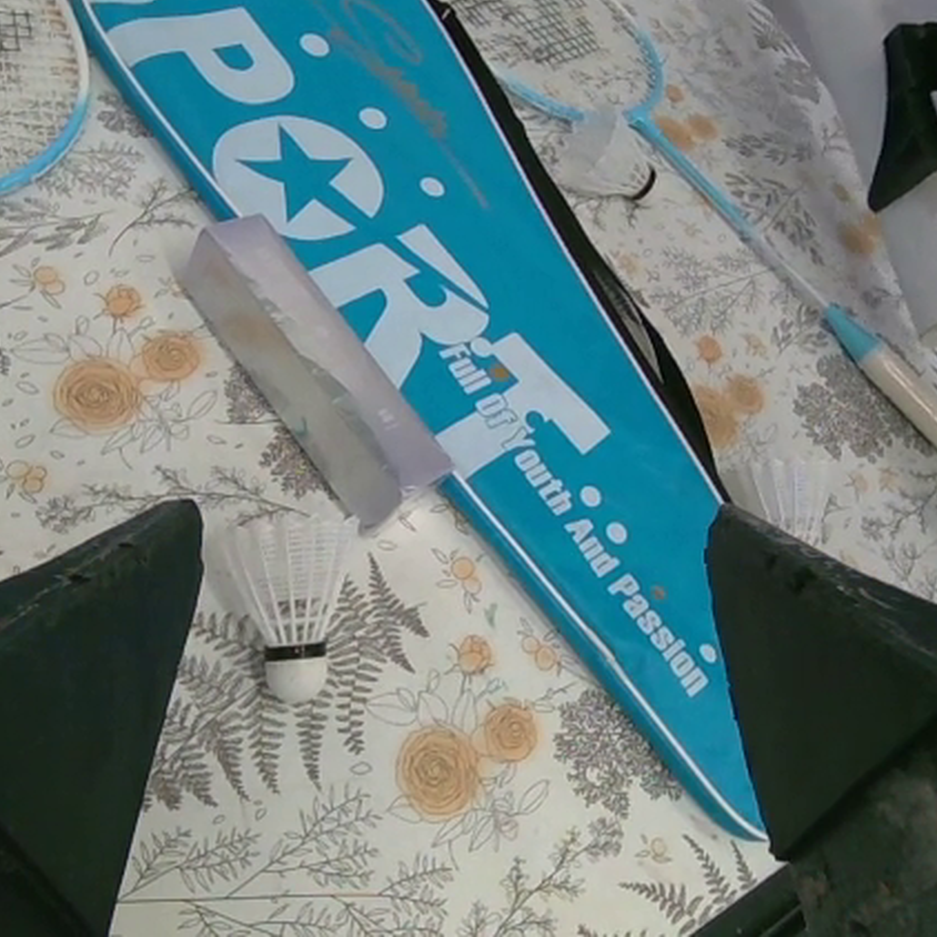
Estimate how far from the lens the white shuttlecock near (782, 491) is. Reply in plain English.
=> The range from the camera to the white shuttlecock near (782, 491) is 50 centimetres.
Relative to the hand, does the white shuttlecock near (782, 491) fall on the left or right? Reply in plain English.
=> The side of the gripper that the white shuttlecock near (782, 491) is on is the right.
